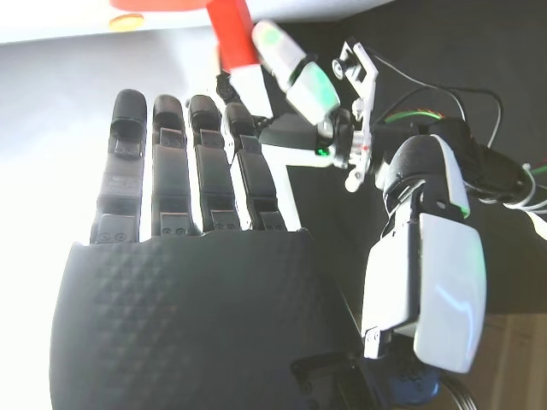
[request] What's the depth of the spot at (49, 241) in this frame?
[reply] Approximately 14.9 in
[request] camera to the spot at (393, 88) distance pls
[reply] Approximately 27.1 in
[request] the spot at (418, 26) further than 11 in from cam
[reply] Yes
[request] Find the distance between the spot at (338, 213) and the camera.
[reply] Approximately 33.1 in
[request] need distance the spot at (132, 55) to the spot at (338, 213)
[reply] Approximately 25.3 in
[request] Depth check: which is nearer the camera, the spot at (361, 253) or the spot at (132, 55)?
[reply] The spot at (132, 55)
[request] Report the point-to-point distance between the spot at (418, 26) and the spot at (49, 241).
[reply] Approximately 32.5 in
